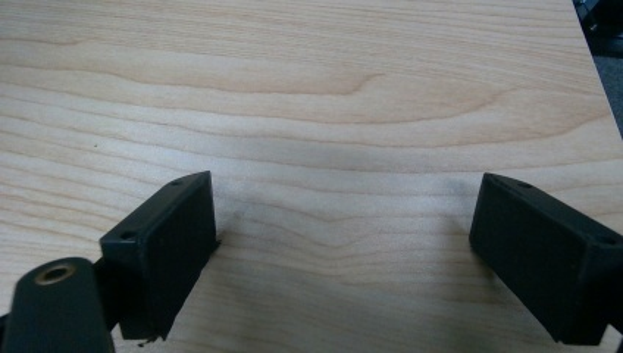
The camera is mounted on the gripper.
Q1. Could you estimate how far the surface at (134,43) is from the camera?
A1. About 0.14 meters.

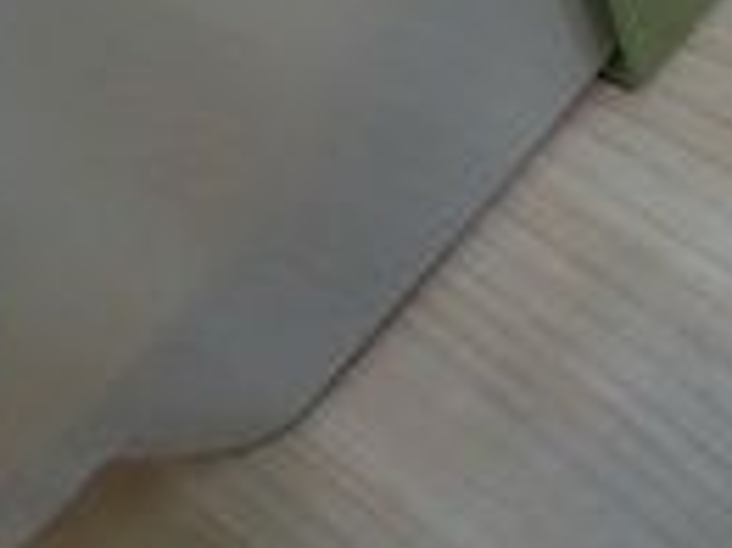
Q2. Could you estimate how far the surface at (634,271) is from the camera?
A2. About 0.19 meters.

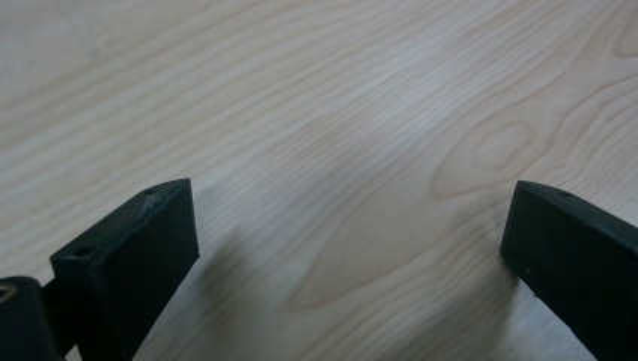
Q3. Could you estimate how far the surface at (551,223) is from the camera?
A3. About 0.07 meters.

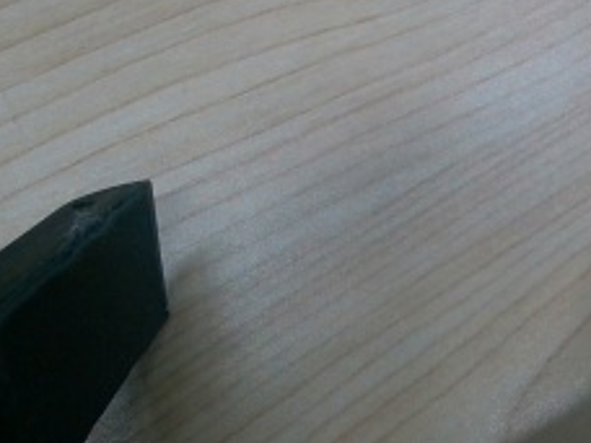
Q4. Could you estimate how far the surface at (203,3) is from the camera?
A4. About 0.13 meters.

